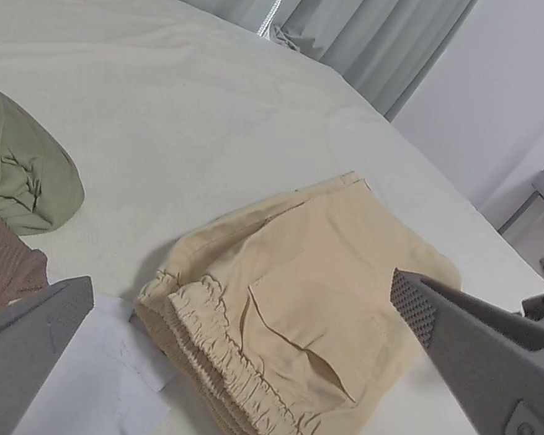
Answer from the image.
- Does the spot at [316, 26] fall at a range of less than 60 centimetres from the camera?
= nope
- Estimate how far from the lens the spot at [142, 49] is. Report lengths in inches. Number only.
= 18.9
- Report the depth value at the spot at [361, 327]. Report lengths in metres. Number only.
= 0.314
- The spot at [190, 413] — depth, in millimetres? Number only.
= 199
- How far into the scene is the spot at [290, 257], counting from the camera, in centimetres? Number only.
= 33.0
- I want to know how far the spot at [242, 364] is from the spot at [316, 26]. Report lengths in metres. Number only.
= 1.522
